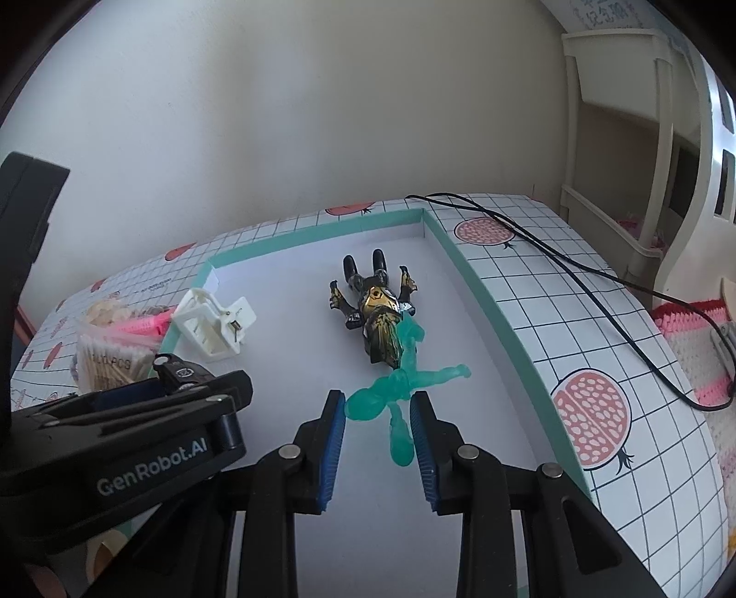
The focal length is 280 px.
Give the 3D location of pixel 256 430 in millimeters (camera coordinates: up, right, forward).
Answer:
(-62, -67, 147)

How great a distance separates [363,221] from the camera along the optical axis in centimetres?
26.1

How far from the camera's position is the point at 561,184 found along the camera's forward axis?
0.362 meters

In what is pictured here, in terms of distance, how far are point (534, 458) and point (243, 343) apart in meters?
0.205

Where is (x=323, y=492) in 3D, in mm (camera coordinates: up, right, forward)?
(-45, -13, 66)

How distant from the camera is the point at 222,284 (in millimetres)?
264

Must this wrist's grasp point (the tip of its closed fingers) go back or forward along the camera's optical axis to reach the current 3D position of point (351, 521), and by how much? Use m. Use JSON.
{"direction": "back", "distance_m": 0.022}

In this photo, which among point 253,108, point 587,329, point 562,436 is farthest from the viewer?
point 253,108

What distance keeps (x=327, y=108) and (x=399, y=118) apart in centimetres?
10.4

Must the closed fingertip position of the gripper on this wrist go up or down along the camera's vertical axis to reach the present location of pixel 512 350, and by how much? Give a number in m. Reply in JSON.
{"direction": "up", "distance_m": 0.023}

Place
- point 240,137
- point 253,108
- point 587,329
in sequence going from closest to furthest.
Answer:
1. point 587,329
2. point 253,108
3. point 240,137

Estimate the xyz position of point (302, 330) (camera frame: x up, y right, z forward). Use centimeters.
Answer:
(-0.5, -5.0, 19.9)

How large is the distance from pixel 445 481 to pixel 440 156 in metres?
0.422

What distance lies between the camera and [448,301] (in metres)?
0.201

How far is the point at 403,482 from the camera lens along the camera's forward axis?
0.387ft

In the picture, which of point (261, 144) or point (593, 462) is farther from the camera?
point (261, 144)

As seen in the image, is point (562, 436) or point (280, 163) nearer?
point (562, 436)

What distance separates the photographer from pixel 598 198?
34.6 centimetres

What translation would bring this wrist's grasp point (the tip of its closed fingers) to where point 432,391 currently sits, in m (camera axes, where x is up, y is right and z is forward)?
(-0.001, 0.033, 0.023)

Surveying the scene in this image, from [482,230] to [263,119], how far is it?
345 millimetres

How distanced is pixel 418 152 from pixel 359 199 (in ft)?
0.392

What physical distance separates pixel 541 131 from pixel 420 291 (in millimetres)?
370

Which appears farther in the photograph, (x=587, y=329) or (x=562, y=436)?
(x=587, y=329)

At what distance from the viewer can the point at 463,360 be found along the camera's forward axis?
164mm

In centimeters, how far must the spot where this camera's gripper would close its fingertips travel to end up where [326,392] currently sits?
4.2

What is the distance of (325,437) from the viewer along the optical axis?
0.083m

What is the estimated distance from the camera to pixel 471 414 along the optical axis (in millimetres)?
138
